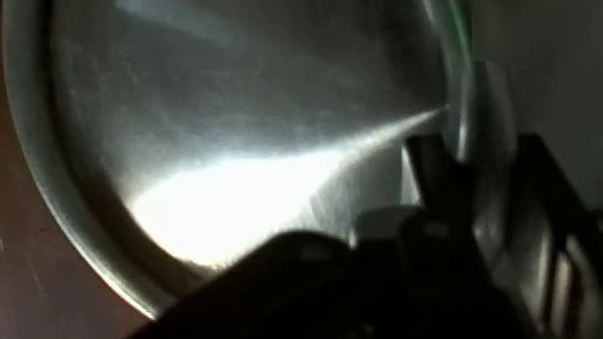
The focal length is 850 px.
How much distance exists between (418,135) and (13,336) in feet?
0.85

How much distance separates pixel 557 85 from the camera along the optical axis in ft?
0.61

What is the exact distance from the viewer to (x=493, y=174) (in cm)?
16.2

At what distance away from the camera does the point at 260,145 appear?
18.9 centimetres

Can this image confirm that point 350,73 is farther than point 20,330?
No

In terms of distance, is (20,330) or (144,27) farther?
(20,330)

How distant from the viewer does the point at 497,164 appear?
16.1 cm

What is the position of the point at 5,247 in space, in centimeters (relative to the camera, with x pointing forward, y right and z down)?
(34.8, -11.8, 3.1)

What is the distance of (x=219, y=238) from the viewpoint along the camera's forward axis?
0.20 metres

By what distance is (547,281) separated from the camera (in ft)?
0.46

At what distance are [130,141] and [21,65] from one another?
0.03 meters

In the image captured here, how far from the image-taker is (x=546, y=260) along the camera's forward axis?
0.14 m

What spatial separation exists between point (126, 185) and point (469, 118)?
3.10 inches

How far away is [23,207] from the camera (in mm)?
339

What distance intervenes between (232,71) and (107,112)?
29 mm

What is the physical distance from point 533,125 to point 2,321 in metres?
0.26

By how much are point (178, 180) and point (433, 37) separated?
6.5cm

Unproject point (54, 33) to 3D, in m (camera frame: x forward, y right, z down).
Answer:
(0.178, -0.052, -0.029)

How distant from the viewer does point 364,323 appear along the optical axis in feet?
0.40

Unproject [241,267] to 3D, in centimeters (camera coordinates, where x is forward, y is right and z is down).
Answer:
(11.9, -0.8, 1.3)
